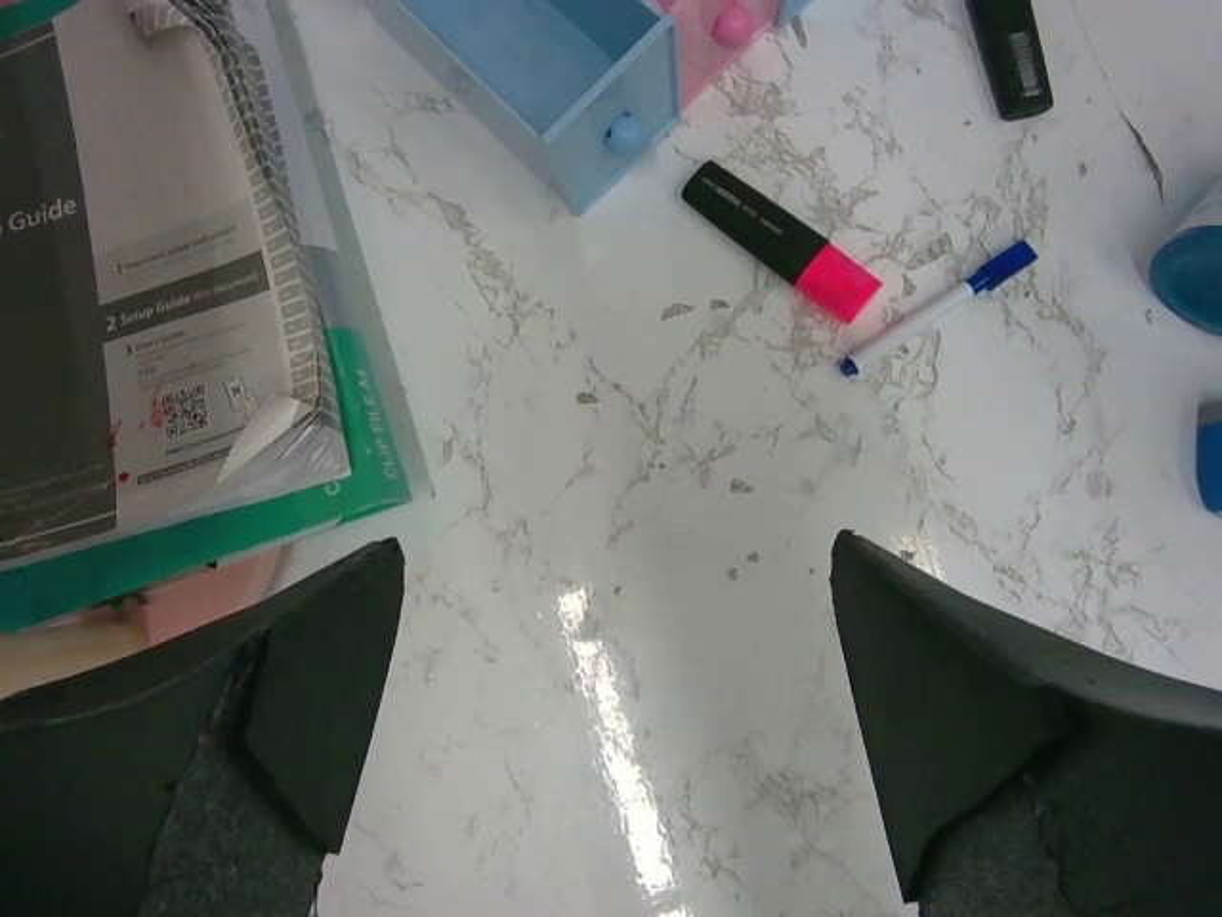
**If the pink cap at (x=833, y=281) is tapped gently on its left side as the camera sees it, so it shifts a bit, are the white pen at (x=1020, y=256) and the pink cap at (x=833, y=281) further apart or closer together afterwards?**
closer together

**Were this image turned on its side clockwise, would the pink cap at (x=833, y=281) be shown below or above the white pen at (x=1020, y=256)?**
above

